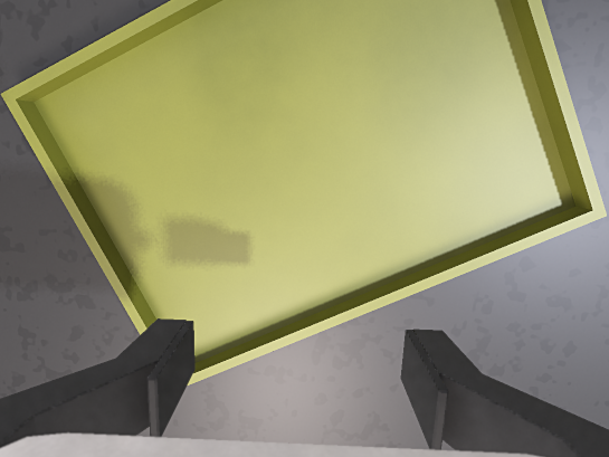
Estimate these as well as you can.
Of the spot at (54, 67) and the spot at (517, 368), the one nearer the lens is the spot at (54, 67).
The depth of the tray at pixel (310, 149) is 9 inches.
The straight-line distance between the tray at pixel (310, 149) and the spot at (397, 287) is 4 inches.
